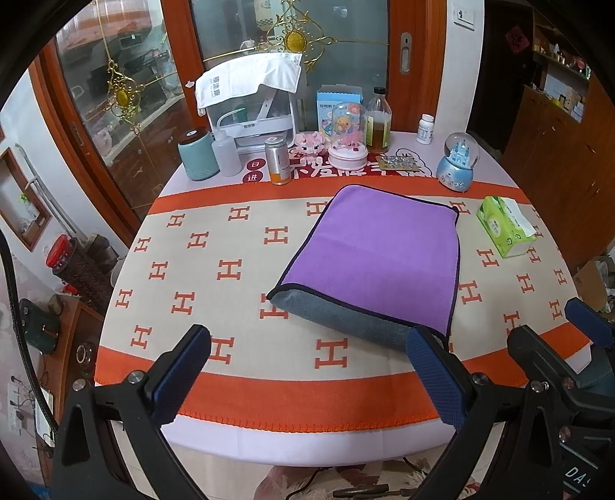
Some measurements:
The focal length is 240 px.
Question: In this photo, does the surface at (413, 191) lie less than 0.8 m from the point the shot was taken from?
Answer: yes

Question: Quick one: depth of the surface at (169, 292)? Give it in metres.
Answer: 0.402

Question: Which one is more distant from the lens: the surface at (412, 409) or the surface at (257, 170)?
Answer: surface at (257, 170)

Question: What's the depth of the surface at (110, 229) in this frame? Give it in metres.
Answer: 1.064

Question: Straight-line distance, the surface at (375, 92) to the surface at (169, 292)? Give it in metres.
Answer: 0.675

